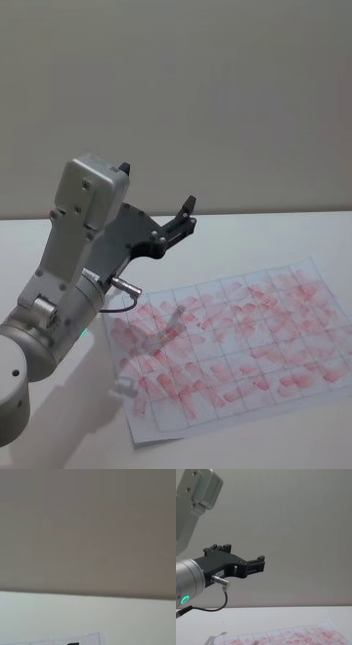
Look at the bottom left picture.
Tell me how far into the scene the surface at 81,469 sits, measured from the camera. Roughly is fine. 39 centimetres
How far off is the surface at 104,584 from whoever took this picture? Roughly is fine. 46 centimetres
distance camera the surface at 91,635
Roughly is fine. 39 centimetres
